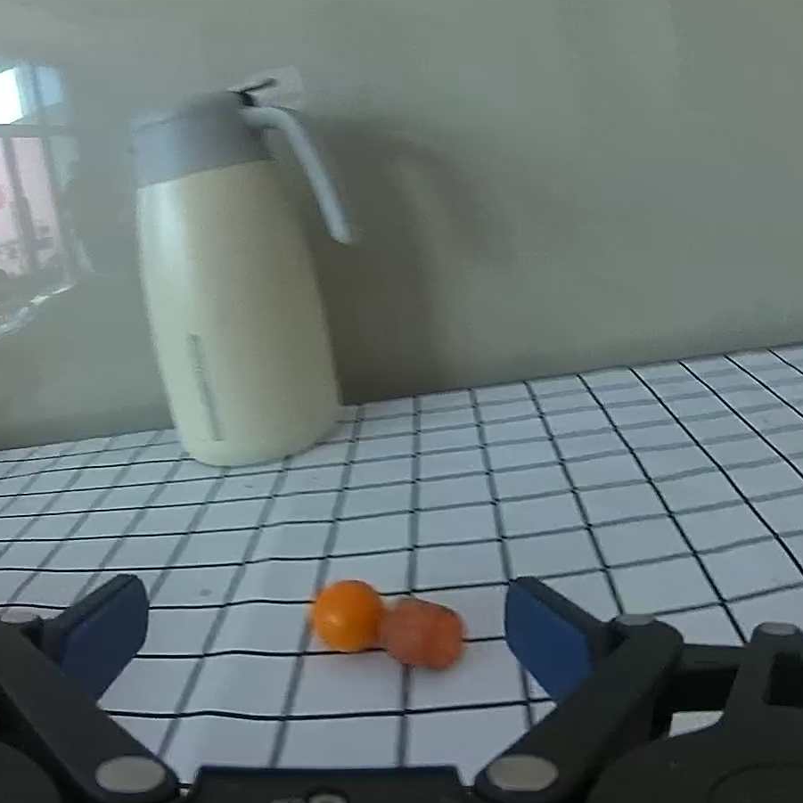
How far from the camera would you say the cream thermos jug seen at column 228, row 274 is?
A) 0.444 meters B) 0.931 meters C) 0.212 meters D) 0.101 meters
A) 0.444 meters

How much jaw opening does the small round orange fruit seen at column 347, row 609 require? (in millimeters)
30 millimeters

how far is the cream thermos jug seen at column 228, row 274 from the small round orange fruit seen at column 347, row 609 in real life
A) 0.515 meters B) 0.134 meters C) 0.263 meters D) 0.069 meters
C) 0.263 meters

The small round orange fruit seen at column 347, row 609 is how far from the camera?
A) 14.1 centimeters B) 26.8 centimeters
B) 26.8 centimeters

